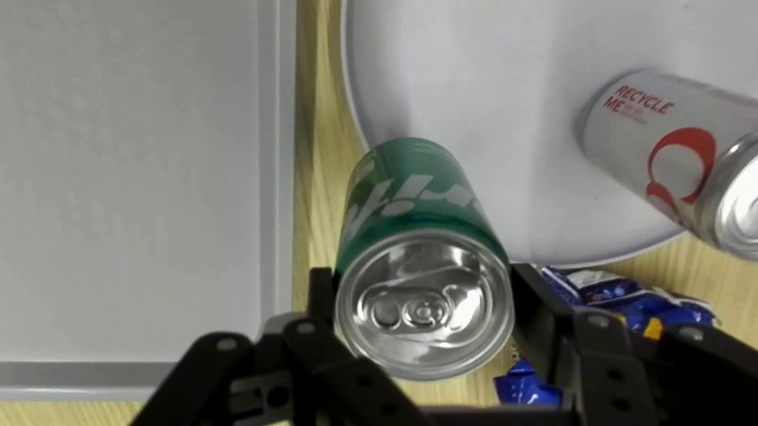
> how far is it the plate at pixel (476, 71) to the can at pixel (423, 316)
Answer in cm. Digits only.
16.4
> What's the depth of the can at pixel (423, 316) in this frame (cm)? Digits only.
15.1
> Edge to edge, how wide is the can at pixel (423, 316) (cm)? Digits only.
5.0
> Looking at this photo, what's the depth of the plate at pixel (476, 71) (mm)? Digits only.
263
